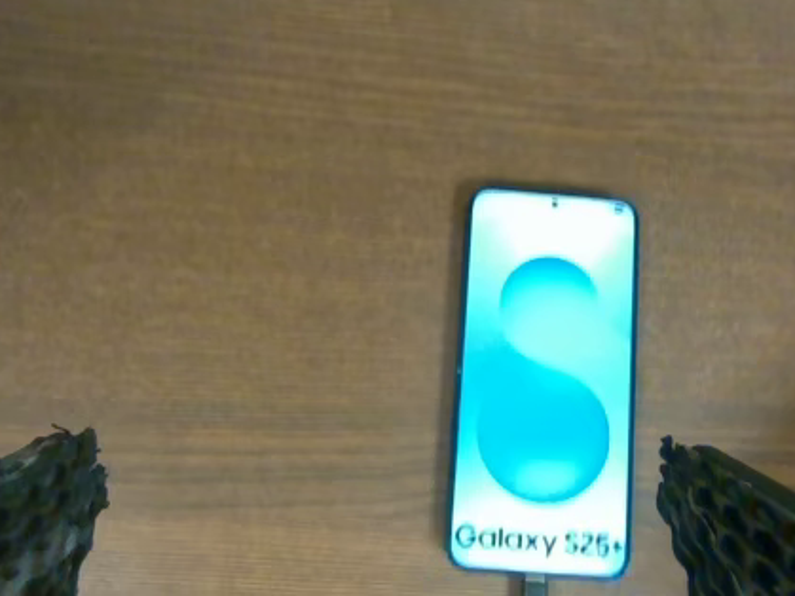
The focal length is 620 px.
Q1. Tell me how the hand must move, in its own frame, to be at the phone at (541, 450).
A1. 2.4 in right, then 4.5 in down, then 4.9 in forward

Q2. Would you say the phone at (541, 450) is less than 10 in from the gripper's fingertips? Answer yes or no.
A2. yes

